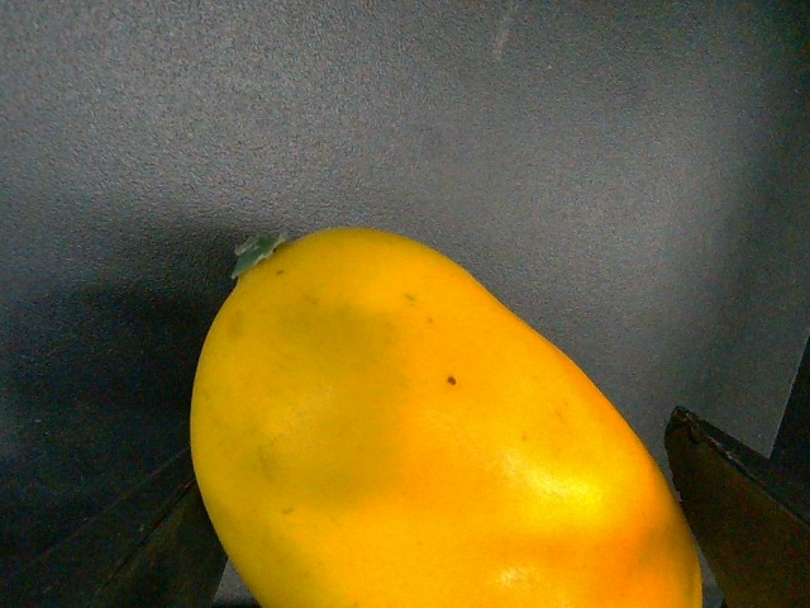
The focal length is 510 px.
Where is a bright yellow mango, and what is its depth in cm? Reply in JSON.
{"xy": [400, 450], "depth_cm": 6.4}
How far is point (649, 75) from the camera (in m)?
0.122
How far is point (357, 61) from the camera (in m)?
0.096
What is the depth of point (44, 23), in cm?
7.8
